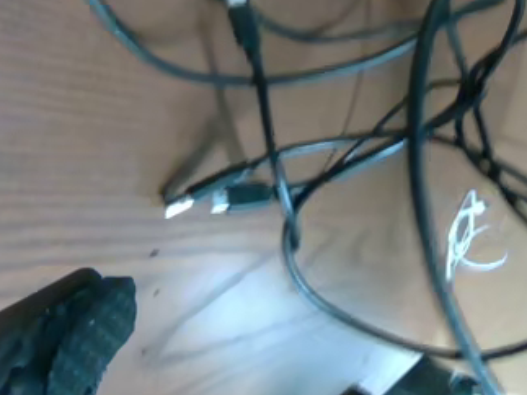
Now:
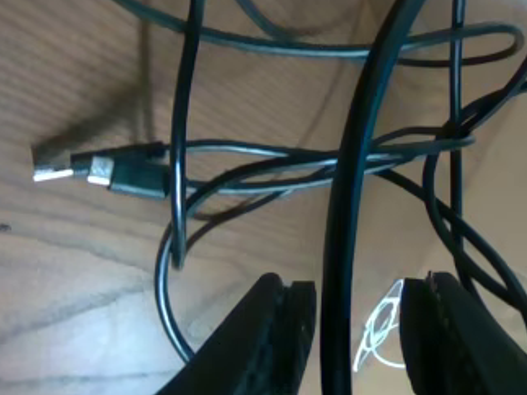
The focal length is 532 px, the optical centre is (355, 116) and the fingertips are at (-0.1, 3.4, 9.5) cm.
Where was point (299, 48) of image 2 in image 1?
[334, 68]
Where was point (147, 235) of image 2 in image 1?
[249, 227]
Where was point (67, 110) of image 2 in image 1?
[172, 159]
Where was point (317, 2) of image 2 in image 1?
[329, 0]
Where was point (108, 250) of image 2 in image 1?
[227, 247]
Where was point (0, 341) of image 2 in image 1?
[175, 328]
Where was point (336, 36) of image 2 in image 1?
[353, 19]
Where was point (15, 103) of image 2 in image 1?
[138, 169]
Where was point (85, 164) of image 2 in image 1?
[201, 193]
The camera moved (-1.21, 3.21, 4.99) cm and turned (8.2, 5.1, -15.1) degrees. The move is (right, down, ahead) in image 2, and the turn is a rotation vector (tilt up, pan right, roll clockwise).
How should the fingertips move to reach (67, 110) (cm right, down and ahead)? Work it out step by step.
Match in image 1: (172, 159)
Lens distortion: small
With the camera's turn undone = (172, 159) rotated by (-8.2, -5.1, 15.1) degrees = (99, 180)
Shift in y = 180 - 110 = 70 px
Pixels from centre = 180 - 116 = 64 px
Depth = (focal length × move down - pixels from centre × move ahead) / shift = (532 × 3.21 - 64 × 4.99) / 70 = (1707.72 - 319.36) / 70 = 1388.36 / 70 = 19.8 cm
Right of the camera = (x - centre x) × depth / focal length = (67 - 355) × 19.8 / 532 = -10.7 cm
Down from the camera = (y - centre y) × depth / focal length = (110 - 116) × 19.8 / 532 = -0.2 cm
From the fingertips = (right, down, depth) - fingertips = (-10.7, -0.2, 19.8) - (-0.1, 3.4, 9.5) = (-10.6, -3.6, 10.3) cm
Would the fingertips close on that exact spot? no
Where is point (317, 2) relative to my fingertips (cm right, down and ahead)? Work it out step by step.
Match in image 1: (329, 0)
Lens distortion: small
With the camera's turn undone = (329, 0) rotated by (-8.2, -5.1, 15.1) degrees = (304, 68)
Shift in y = 68 - 2 = 66 px
Pixels from centre = 68 - 116 = -48 px
Depth = (focal length × move down - pixels from centre × move ahead) / shift = (532 × 3.21 - (-48) × 4.99) / 66 = (1707.72 - (-239.52)) / 66 = 1947.24 / 66 = 29.5 cm
Right of the camera = (x - centre x) × depth / focal length = (317 - 355) × 29.5 / 532 = -2.1 cm
Down from the camera = (y - centre y) × depth / focal length = (2 - 116) × 29.5 / 532 = -6.3 cm
From the fingertips = (right, down, depth) - fingertips = (-2.1, -6.3, 29.5) - (-0.1, 3.4, 9.5) = (-2.0, -9.7, 20.0) cm
Would the fingertips close on that exact spot? no
